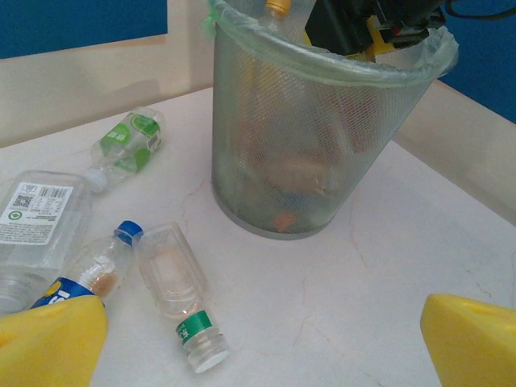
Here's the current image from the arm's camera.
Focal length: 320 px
Question: Looking across the image horizontally, which side of the blue lemon Pepsi bottle near (x=102, y=262) are the gripper fingers on?
Options: left | right
Answer: right

Question: Tell me if the fingertips are on the left or right side of the white-labelled bottle near (x=172, y=276) as seen in the image.
Options: right | left
Answer: right

Question: To get to the white-labelled bottle near (x=172, y=276), what vertical direction in the photo does the white cap near (x=97, y=179) need to move in?
Options: down | up
Answer: down

Question: In the picture, do the jaws of the gripper sit to the left or to the right of the white cap near (x=97, y=179)?
Options: left | right
Answer: right

Question: Up or down in the image: which way must the white cap near (x=97, y=179) move to reach the blue lemon Pepsi bottle near (x=102, y=262)?
Options: up | down
Answer: down

